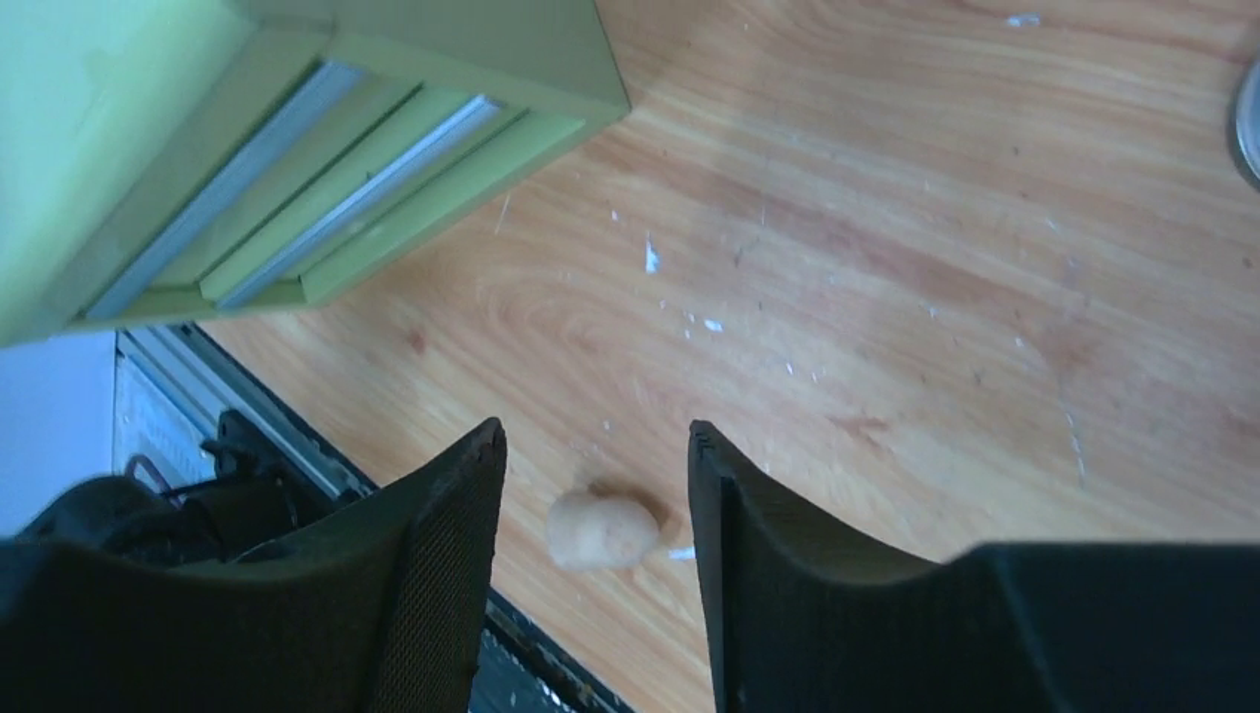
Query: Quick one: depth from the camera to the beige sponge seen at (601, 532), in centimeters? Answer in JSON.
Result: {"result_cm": 29.3}
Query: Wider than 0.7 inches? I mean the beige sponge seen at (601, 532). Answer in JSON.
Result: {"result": true}
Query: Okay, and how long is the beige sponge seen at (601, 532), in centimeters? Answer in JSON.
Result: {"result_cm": 5.4}
